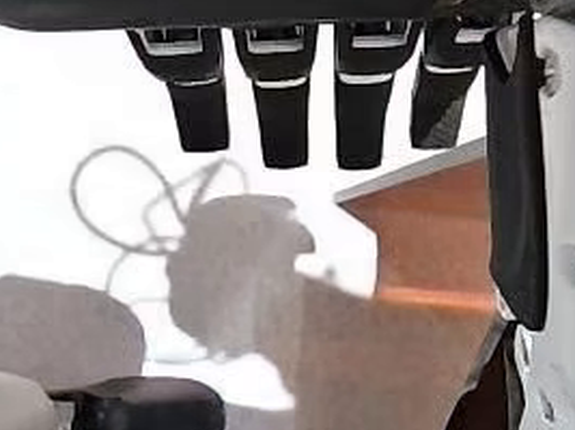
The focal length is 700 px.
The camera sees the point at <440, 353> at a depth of 577 mm.
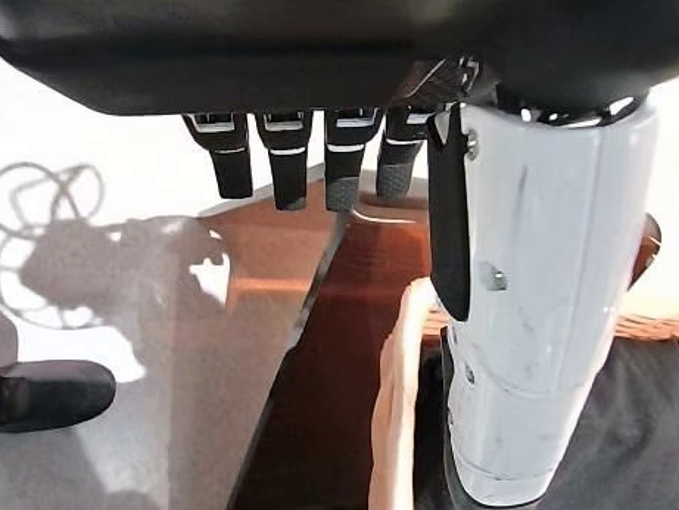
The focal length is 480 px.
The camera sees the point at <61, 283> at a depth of 466 mm.
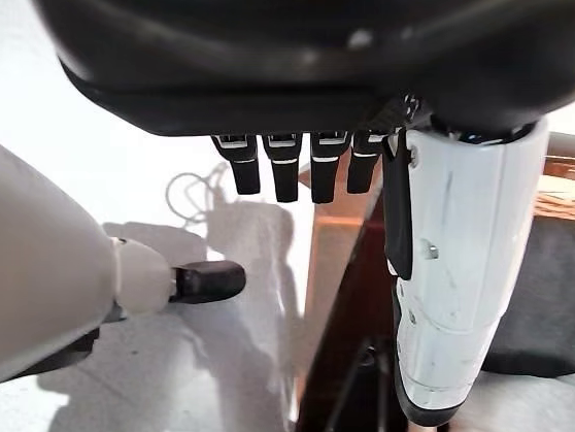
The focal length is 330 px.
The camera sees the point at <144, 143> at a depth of 551 mm.
